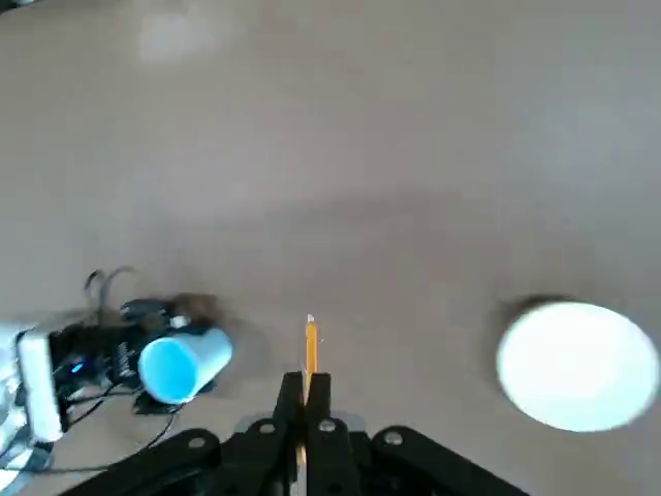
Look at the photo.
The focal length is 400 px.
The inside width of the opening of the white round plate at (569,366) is 0.112 m.
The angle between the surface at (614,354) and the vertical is 54 deg.
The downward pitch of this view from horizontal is 69 deg.
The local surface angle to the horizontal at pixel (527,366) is 47 deg.
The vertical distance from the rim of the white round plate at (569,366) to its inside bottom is 0.032 m.
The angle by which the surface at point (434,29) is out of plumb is 90 deg.
